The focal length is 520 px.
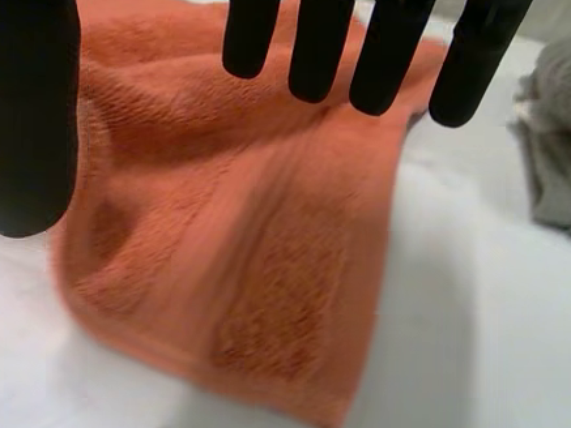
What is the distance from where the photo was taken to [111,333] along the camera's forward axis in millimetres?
148

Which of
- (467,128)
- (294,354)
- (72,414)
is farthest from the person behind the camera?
(467,128)

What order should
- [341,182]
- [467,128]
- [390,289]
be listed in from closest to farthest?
[390,289] < [341,182] < [467,128]

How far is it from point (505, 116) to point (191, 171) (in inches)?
9.37

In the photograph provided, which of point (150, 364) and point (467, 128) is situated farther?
point (467, 128)

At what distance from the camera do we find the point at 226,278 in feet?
0.569

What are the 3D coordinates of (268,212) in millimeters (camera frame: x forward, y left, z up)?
(205, 7, 1)

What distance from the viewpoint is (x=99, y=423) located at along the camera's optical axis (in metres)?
0.128

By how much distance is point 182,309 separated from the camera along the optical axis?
6.30 inches

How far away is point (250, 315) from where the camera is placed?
0.543ft

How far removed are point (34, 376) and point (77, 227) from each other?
0.170ft

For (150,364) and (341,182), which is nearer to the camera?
(150,364)

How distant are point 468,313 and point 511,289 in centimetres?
2.9

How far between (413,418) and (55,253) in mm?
120

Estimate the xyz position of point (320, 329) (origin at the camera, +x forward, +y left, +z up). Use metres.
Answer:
(0.166, -0.011, -0.037)

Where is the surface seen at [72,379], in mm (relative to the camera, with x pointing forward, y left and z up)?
(136, 58, -45)

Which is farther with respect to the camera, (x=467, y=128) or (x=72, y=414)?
(x=467, y=128)

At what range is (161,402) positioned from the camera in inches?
5.36

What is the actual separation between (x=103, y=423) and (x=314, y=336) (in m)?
0.067

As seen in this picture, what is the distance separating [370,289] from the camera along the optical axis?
187 millimetres

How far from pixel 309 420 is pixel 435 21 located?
0.532 metres

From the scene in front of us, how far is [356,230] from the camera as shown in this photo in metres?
0.211

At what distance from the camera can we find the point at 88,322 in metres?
0.150
